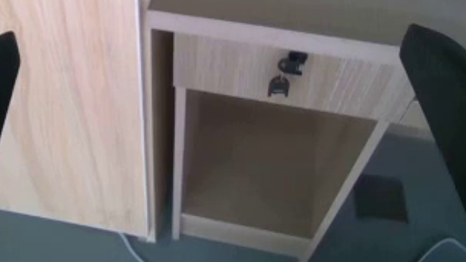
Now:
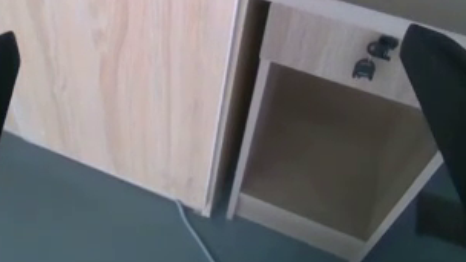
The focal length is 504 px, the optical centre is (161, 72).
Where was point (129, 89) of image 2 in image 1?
[46, 135]
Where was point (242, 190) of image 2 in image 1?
[183, 211]
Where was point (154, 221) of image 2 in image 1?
[98, 258]
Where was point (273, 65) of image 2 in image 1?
[189, 91]
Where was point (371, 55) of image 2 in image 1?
[283, 72]
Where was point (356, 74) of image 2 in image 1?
[271, 91]
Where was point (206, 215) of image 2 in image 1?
[151, 240]
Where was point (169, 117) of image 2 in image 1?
[93, 155]
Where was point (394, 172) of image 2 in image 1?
[326, 168]
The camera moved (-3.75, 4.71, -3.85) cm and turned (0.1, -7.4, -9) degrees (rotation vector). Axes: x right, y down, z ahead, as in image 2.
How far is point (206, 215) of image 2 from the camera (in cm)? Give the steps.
Match in image 1: (151, 240)
Lens distortion: small
With the camera's turn undone = (151, 240) rotated by (-0.1, 7.4, 9) degrees = (190, 243)
Disparity in y = 243 - 215 = 28 px
Pixels from centre = 243 - 72 = 171 px
Depth = (focal length · move down - pixels from centre · move ahead) / disparity = (504 · 4.71 - 171 · (-3.85)) / 28 = (2373.84 - (-658.35)) / 28 = 3032.19 / 28 = 108.3 cm
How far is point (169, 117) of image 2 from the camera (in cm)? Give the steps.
Match in image 1: (93, 155)
Lens distortion: small
With the camera's turn undone = (93, 155) rotated by (-0.1, 7.4, 9) degrees = (146, 149)
Disparity in y = 149 - 117 = 32 px
Pixels from centre = 149 - 72 = 77 px
Depth = (focal length · move down - pixels from centre · move ahead) / disparity = (504 · 4.71 - 77 · (-3.85)) / 32 = (2373.84 - (-296.45)) / 32 = 2670.29 / 32 = 83.4 cm
